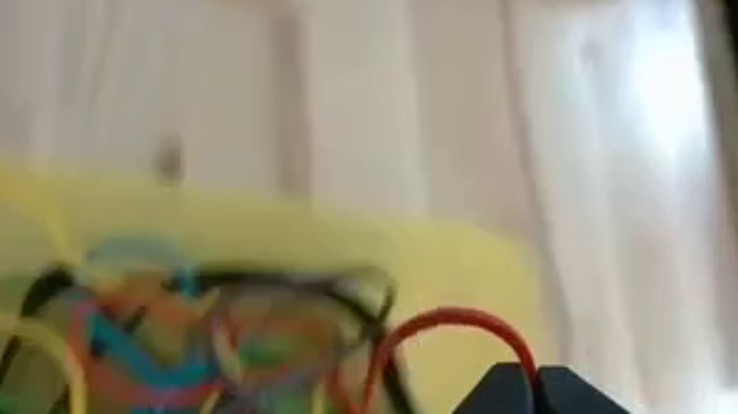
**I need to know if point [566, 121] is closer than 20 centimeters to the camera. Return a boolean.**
False

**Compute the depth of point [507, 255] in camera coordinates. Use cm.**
Approx. 23 centimeters

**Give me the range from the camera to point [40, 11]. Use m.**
Approx. 0.27 meters

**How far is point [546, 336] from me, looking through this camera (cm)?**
Approx. 30 centimeters

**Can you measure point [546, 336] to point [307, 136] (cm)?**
Approx. 12 centimeters

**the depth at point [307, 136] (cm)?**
Approx. 29 centimeters

